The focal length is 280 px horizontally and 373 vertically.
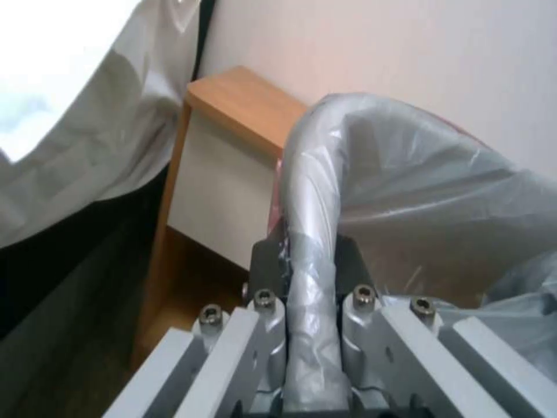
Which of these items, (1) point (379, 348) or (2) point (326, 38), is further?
(2) point (326, 38)

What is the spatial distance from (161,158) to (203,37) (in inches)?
10.45

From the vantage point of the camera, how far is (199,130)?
0.385 meters

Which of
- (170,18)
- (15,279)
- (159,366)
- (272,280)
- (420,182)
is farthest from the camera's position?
(170,18)

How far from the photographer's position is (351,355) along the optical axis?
95 mm

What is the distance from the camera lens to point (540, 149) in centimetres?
62.6

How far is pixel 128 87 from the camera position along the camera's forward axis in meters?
0.213

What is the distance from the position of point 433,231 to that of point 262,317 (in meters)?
0.109

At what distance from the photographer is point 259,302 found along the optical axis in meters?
0.098

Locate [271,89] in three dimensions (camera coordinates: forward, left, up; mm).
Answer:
(599, 13, 197)

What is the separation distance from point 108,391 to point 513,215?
622 millimetres

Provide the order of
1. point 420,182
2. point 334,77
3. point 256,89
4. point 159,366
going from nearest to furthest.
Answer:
point 159,366, point 420,182, point 256,89, point 334,77

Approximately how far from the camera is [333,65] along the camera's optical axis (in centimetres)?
63.0

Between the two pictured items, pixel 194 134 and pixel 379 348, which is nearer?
pixel 379 348

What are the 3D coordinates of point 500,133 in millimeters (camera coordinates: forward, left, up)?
(628, -500, 135)

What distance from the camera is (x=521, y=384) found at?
6.6 cm

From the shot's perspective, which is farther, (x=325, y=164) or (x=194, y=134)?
(x=194, y=134)

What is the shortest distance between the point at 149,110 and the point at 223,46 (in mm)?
294

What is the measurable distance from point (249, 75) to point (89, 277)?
0.447 meters

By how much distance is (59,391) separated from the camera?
0.482 meters

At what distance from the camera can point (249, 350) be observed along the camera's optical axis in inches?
3.18

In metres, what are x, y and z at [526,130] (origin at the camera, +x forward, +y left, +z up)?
(0.617, -0.549, 0.138)
